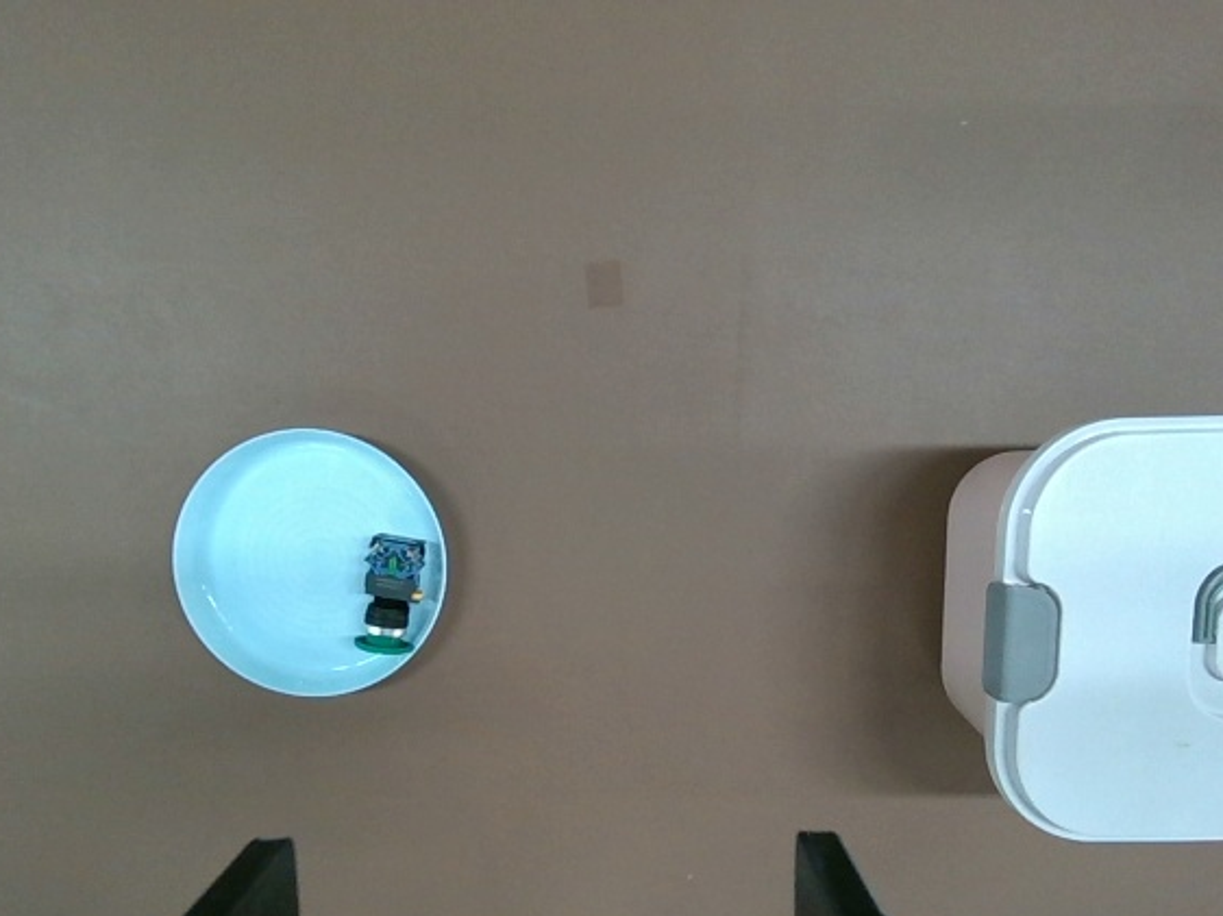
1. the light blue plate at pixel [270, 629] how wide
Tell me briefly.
0.185 meters or so.
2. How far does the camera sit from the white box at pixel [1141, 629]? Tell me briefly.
Maybe 0.444 meters.
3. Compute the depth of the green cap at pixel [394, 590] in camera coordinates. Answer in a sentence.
It's about 0.561 meters away.
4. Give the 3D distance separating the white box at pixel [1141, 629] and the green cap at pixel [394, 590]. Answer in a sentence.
I'd say 0.440 meters.
